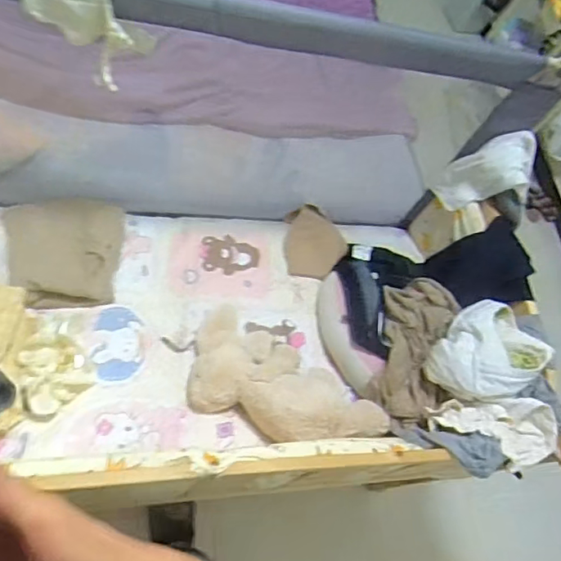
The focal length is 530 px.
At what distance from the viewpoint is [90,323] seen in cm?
100.6

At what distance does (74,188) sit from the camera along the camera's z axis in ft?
3.644

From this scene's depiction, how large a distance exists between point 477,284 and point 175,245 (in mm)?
626

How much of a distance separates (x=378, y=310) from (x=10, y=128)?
2.514ft

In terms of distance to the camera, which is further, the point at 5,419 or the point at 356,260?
the point at 356,260

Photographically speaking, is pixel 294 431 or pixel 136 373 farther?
pixel 136 373

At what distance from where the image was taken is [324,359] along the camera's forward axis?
1.128 meters

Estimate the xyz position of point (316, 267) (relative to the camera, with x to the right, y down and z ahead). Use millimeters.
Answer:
(80, -30, 1195)

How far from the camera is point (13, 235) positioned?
1033 millimetres

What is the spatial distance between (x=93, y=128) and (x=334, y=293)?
1.935 feet

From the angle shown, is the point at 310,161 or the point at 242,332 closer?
the point at 242,332

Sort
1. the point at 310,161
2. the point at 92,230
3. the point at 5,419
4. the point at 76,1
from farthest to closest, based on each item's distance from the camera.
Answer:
1. the point at 310,161
2. the point at 92,230
3. the point at 5,419
4. the point at 76,1

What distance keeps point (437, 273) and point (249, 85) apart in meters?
0.734

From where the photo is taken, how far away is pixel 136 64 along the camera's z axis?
1201mm

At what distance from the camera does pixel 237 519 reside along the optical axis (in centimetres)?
154.0

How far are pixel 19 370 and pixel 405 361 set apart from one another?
70.2 centimetres

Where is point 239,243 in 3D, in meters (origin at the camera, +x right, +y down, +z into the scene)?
(-0.090, -0.081, 1.167)

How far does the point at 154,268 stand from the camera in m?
1.101

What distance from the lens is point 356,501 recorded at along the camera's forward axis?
167.4cm

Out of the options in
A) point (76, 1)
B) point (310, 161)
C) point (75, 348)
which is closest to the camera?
point (76, 1)

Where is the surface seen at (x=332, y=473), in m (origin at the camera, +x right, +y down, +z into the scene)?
(0.095, 0.352, 0.972)

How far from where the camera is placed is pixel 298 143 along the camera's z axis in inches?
54.66

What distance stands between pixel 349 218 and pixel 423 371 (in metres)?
0.551
